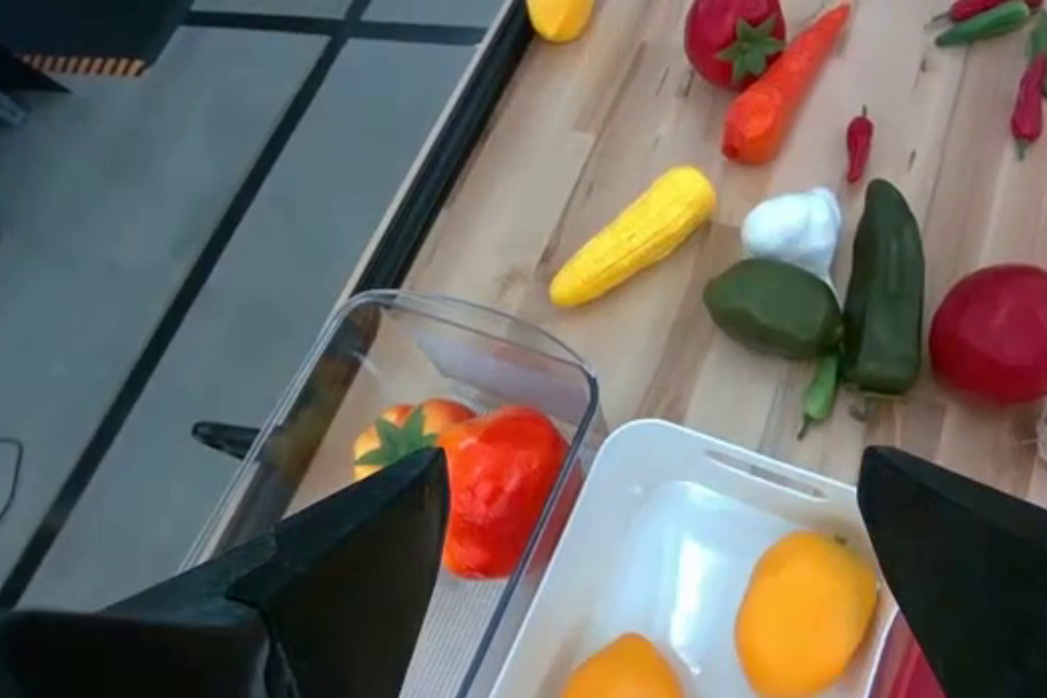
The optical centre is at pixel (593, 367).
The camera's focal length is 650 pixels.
If the camera's axes are x right, y up, z backward, what are the coordinates of the yellow squash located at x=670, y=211 relative to the camera, in centimetres? Answer: (4.6, 9.4, -39.2)
